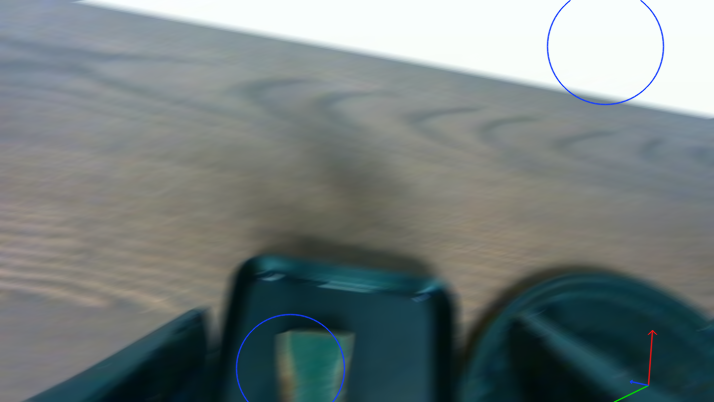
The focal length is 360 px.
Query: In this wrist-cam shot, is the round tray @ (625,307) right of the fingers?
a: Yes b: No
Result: a: Yes
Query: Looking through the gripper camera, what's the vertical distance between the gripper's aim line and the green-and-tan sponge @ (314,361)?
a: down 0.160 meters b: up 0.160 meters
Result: a: down 0.160 meters
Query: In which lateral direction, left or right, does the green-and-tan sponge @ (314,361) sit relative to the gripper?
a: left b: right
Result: a: left
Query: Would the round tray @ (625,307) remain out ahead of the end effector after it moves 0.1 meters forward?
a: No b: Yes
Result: b: Yes
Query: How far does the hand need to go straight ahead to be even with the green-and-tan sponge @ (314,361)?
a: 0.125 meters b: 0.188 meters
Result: a: 0.125 meters
